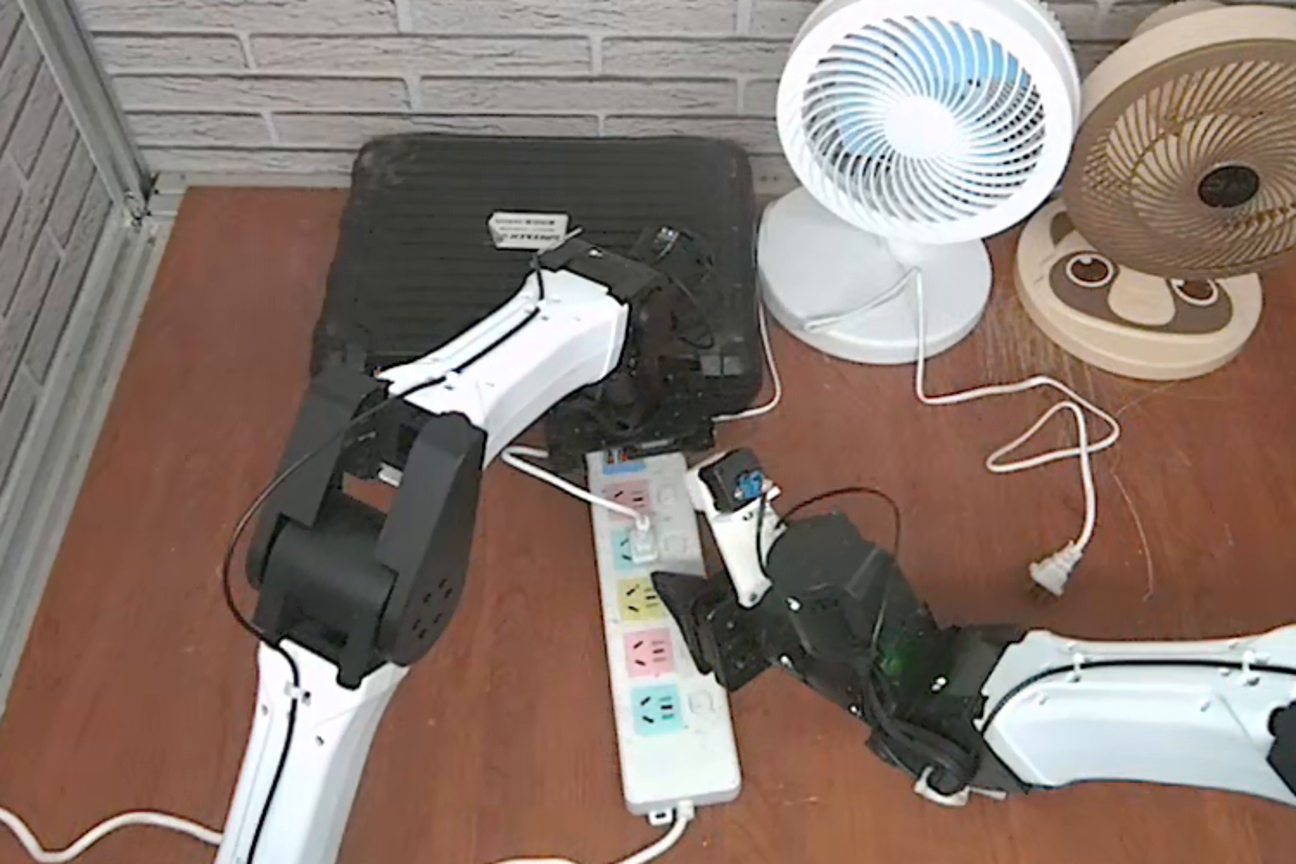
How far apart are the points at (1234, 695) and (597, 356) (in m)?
0.378
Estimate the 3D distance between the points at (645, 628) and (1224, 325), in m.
0.582
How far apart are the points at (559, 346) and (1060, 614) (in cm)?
48.5
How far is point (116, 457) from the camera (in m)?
1.037
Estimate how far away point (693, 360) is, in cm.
100.9
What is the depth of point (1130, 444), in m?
1.051
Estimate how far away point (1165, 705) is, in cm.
54.8
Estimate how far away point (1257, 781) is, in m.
0.520
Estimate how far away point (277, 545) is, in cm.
60.8
